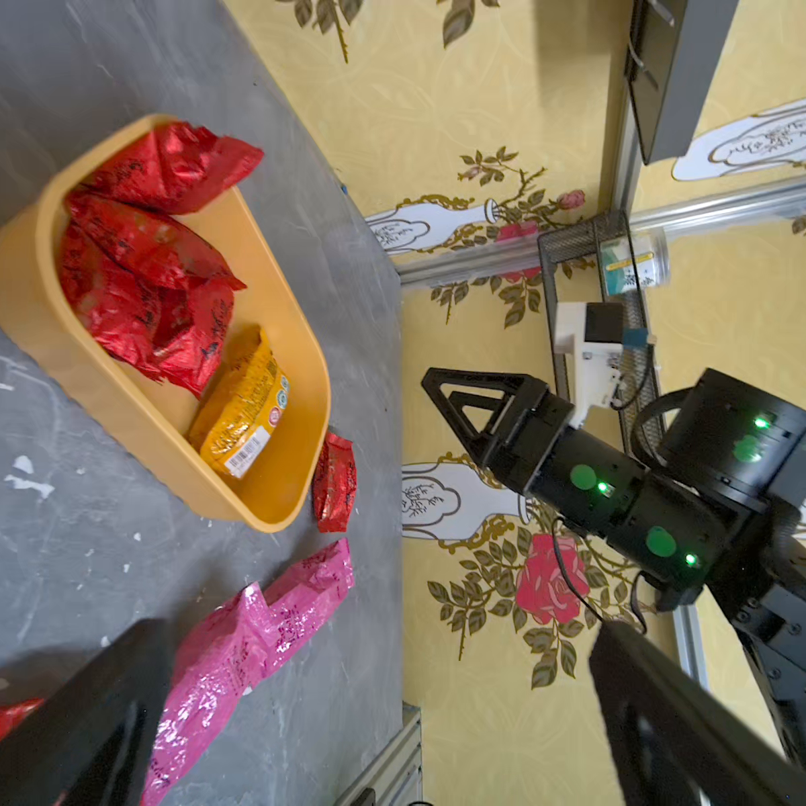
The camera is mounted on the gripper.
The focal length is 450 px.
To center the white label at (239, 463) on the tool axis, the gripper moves 4.1 inches left and 4.6 inches down.
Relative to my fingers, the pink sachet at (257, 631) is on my left.
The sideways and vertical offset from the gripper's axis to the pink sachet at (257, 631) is 3.3 inches left and 8.1 inches down.
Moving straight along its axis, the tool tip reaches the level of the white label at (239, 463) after 8.9 inches.
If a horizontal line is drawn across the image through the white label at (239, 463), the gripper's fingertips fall below it.
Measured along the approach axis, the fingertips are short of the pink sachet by 6.2 inches.
